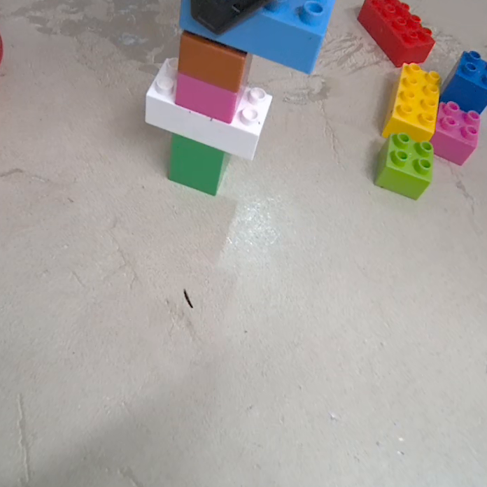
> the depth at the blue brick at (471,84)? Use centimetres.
35
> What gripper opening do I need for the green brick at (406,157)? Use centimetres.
4
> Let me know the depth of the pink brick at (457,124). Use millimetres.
347
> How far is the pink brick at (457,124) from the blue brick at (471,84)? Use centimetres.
3
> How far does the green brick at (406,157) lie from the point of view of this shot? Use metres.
0.31
